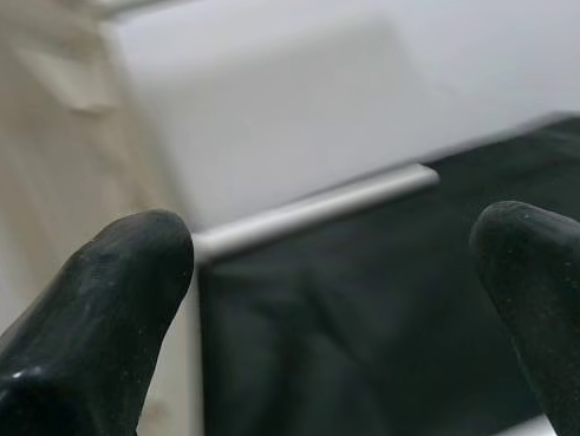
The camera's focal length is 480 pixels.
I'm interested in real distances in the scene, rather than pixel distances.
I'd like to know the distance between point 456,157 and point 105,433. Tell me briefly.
Roughly 81.6 cm in a straight line.
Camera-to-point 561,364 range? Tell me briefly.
Roughly 7.3 cm.
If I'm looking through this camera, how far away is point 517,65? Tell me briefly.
Around 81.8 cm.
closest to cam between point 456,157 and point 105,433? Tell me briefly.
That would be point 105,433.
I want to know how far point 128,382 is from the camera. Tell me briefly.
It's roughly 6.9 cm from the lens.
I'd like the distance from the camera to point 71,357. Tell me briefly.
It's about 5.9 cm away.
